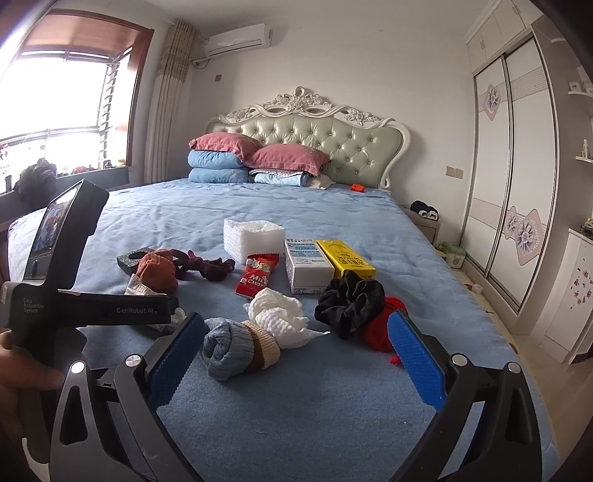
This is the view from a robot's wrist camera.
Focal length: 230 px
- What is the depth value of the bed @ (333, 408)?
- Estimated at 13.0 centimetres.
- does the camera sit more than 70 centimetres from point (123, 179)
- yes
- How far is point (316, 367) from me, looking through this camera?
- 16.9 centimetres from the camera.
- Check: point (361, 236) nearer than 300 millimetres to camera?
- no
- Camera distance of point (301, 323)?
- Roughly 18.3 centimetres.
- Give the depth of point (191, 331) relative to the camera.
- Somewhere near 9.2 centimetres.
